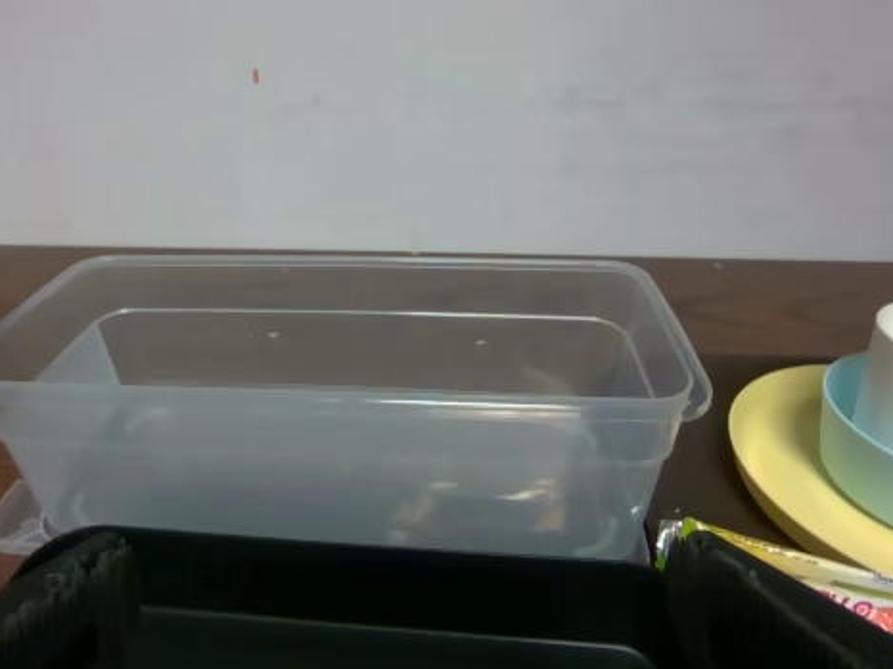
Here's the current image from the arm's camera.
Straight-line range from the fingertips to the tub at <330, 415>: 0.15 metres.
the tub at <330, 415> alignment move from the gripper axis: Left: 0.03 metres, then down: 0.06 metres.
